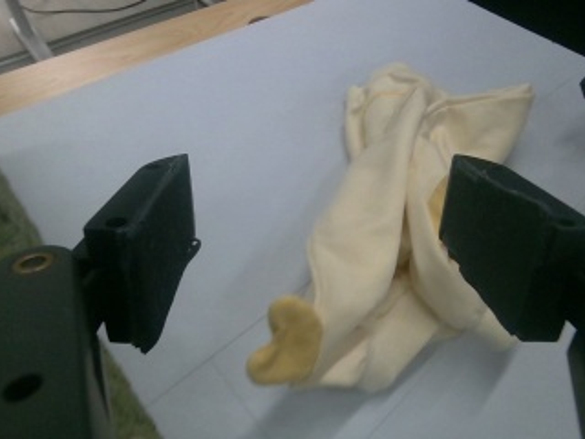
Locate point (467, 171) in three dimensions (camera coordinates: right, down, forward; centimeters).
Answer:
(4.5, -1.2, 10.1)

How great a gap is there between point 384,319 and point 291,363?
0.078 metres

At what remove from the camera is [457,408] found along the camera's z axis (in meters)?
0.229

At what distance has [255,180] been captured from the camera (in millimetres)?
323

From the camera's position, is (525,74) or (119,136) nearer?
(119,136)

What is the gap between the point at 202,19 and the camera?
1.676ft

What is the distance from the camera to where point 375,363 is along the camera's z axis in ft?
0.727

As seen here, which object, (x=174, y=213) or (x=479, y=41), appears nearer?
(x=174, y=213)

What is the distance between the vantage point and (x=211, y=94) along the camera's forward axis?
15.18 inches

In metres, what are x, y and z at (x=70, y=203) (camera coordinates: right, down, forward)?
(-0.167, -0.012, 0.295)

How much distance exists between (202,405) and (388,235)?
13.9cm

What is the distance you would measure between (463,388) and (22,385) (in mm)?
244

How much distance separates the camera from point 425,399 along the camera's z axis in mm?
230

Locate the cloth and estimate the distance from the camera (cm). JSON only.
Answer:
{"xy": [381, 275], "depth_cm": 20.5}

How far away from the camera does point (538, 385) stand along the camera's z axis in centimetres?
24.2

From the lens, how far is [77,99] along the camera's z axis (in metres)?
0.368

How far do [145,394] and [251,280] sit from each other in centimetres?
9.2

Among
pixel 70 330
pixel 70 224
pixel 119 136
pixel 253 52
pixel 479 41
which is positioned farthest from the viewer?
pixel 479 41
